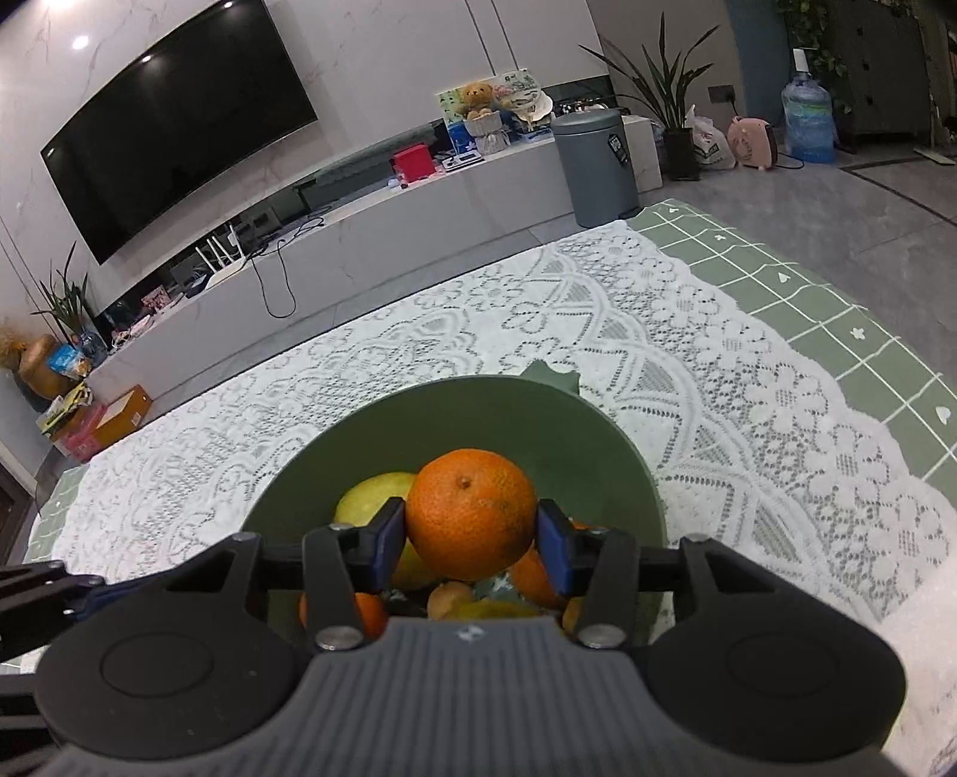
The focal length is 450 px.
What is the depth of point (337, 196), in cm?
171.4
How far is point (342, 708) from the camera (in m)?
0.042
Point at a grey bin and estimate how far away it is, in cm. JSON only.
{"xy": [593, 147], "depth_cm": 125.6}
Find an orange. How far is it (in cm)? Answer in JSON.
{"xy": [470, 502], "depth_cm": 12.7}
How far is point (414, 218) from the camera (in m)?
1.553
